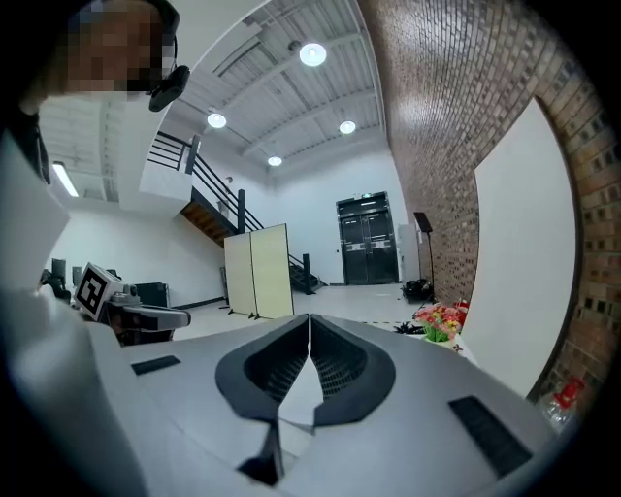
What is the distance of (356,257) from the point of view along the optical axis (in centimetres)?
526.3

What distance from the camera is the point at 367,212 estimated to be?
5132 mm

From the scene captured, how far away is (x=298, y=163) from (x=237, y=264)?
209.14 inches

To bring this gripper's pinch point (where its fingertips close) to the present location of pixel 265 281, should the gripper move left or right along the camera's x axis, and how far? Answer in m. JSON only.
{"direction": "left", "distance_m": 0.871}

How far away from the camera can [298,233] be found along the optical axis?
618.2 centimetres

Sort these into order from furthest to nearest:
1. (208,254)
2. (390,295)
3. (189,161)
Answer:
(208,254), (390,295), (189,161)

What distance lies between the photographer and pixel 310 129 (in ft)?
15.822

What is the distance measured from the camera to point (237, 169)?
507.1cm

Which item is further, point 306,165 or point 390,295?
point 306,165

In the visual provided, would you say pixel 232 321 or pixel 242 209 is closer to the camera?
pixel 232 321

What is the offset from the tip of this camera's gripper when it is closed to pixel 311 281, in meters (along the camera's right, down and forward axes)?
(0.059, 1.279, 5.210)

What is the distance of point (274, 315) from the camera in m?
2.625

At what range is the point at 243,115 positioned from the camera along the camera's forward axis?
3.654 metres

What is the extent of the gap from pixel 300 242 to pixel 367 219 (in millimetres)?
2826

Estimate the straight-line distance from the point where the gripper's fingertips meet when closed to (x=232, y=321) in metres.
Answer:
3.269

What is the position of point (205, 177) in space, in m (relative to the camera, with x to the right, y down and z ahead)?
(-3.288, -2.125, 3.743)

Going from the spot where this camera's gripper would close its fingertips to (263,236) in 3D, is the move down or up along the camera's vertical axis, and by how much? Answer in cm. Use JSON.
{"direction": "up", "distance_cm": 22.5}

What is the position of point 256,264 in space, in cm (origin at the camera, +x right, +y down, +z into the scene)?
(-108.5, 39.1, 282.7)

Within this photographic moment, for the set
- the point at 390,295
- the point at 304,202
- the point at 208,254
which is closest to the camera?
the point at 390,295

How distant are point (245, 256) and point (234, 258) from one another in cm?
39.4

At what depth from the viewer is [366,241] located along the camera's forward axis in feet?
16.851

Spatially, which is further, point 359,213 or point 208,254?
point 359,213

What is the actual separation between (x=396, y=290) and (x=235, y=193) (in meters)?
6.242

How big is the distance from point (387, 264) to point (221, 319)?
16.760 feet

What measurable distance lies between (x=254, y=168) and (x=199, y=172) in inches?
110.99

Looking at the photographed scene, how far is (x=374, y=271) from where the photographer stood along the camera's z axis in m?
4.930

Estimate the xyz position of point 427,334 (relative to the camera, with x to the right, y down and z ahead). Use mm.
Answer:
(417, 319, 390)
